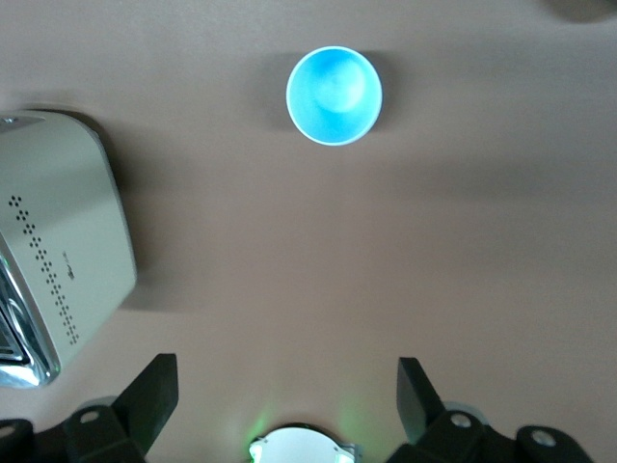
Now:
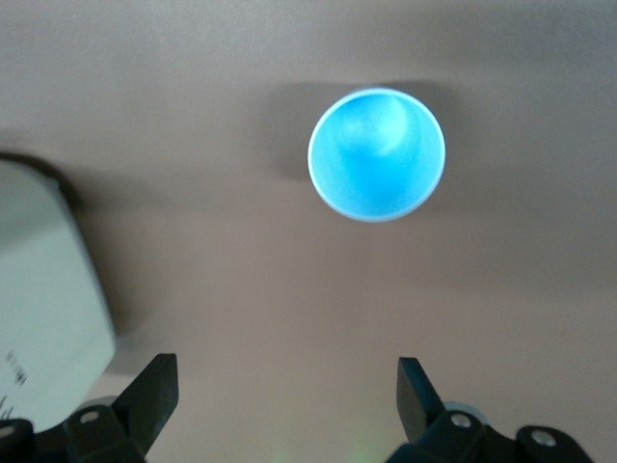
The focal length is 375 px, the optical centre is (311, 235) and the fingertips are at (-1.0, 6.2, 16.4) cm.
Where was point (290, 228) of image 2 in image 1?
[278, 171]
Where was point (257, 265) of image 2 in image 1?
[253, 205]
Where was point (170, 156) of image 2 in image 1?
[186, 113]
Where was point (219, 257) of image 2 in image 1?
[222, 197]
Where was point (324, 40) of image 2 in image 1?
[303, 20]
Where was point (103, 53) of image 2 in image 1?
[140, 30]
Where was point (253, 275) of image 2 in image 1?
[249, 214]
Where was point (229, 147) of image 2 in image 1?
[232, 104]
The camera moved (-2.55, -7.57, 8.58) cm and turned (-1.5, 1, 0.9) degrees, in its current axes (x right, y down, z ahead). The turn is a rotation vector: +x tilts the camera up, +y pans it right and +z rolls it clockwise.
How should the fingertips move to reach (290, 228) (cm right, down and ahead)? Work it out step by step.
Match in image 1: (278, 171)
Lens distortion: small
Corrected for the turn = (278, 171) rotated by (1.5, -1, -0.9) degrees = (270, 161)
Shift in y = 161 - 228 = -67 px
Pixels from centre = 161 - 235 = -74 px
Depth = (focal length * move down - pixels from centre * move ahead) / shift = (375 * (-7.57) - (-74) * 8.58) / (-67) = (-2838.75 - (-634.92)) / (-67) = -2203.83 / (-67) = 32.9 cm
Right of the camera = (x - centre x) * depth / focal length = (290 - 311) * 32.9 / 375 = -1.8 cm
Down from the camera = (y - centre y) * depth / focal length = (228 - 235) * 32.9 / 375 = -0.6 cm
From the fingertips = (right, down, depth) - fingertips = (-1.8, -0.6, 32.9) - (-1.0, 6.2, 16.4) = (-0.8, -6.8, 16.5) cm
Between the fingers? no
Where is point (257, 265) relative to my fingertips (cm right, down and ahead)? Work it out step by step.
Match in image 1: (253, 205)
Lens distortion: small
Corrected for the turn = (253, 205) rotated by (1.5, -1, -0.9) degrees = (246, 196)
Shift in y = 196 - 265 = -69 px
Pixels from centre = 196 - 235 = -39 px
Depth = (focal length * move down - pixels from centre * move ahead) / shift = (375 * (-7.57) - (-39) * 8.58) / (-69) = (-2838.75 - (-334.62)) / (-69) = -2504.13 / (-69) = 36.3 cm
Right of the camera = (x - centre x) * depth / focal length = (257 - 311) * 36.3 / 375 = -5.2 cm
Down from the camera = (y - centre y) * depth / focal length = (265 - 235) * 36.3 / 375 = 2.9 cm
From the fingertips = (right, down, depth) - fingertips = (-5.2, 2.9, 36.3) - (-1.0, 6.2, 16.4) = (-4.2, -3.3, 19.9) cm
Between the fingers? no
